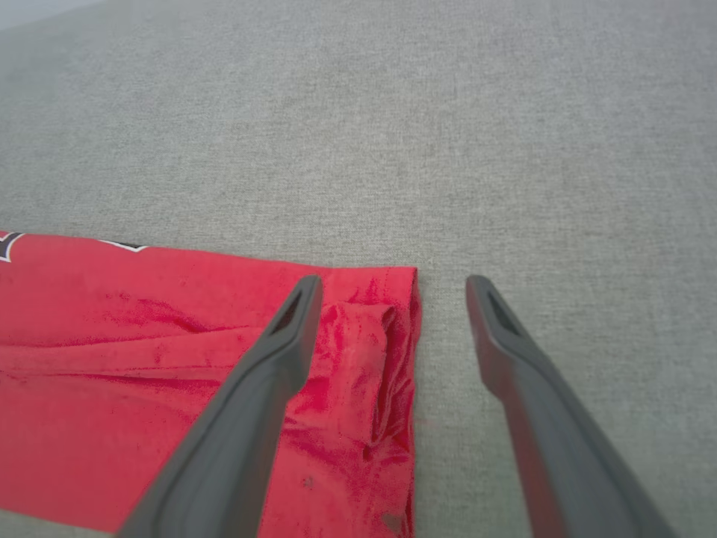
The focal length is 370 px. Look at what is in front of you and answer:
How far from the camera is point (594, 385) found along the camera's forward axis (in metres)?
0.14

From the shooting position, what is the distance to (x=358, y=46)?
24.9 cm

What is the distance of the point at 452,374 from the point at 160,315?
13.9 centimetres

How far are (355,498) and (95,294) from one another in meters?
0.16

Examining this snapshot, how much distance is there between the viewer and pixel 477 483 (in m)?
0.14

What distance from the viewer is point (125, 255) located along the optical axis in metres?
0.20

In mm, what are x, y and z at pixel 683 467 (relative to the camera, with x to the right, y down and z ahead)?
(123, 76, 124)

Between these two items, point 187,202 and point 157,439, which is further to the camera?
point 187,202

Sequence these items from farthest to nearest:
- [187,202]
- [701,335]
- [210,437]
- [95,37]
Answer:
1. [95,37]
2. [187,202]
3. [701,335]
4. [210,437]

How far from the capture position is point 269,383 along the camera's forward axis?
74mm

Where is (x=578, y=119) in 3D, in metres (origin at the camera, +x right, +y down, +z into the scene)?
(0.119, -0.081, 0.185)

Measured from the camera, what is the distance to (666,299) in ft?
0.47

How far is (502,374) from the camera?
0.08m

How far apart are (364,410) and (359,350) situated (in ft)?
0.07

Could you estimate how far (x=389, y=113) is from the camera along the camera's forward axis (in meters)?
0.21

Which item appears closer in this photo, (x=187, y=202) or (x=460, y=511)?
(x=460, y=511)

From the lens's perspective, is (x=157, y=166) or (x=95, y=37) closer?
(x=157, y=166)

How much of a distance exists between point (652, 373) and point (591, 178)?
94mm

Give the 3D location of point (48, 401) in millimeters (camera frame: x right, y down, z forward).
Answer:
(-156, 67, 191)

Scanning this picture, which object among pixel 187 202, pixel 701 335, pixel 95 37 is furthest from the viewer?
pixel 95 37

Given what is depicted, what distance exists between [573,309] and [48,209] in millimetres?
313

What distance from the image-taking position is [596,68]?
19.7 cm

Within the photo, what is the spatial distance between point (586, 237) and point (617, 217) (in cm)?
1.9
